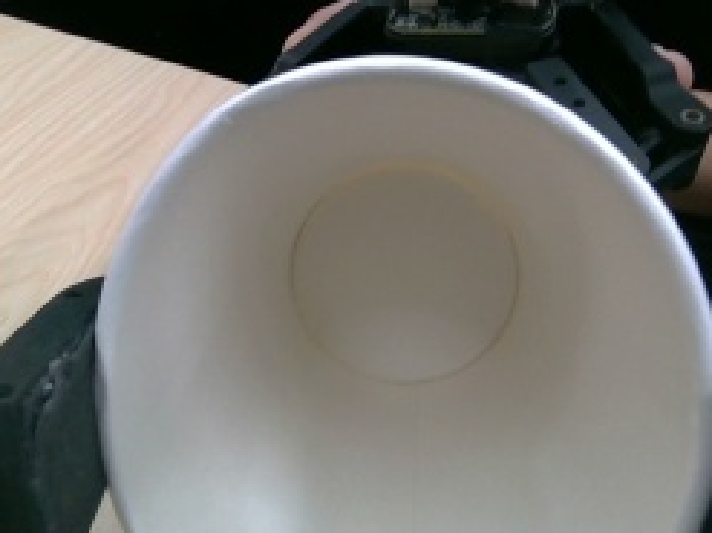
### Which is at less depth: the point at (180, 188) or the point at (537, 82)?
the point at (180, 188)

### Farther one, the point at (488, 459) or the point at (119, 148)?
the point at (119, 148)

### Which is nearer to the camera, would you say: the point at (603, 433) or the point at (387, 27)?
the point at (603, 433)

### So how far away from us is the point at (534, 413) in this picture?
~3.8 inches

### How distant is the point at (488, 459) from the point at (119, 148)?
~13.4 inches

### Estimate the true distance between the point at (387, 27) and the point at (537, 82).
~1.9 inches

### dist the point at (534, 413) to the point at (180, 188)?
~2.5 inches

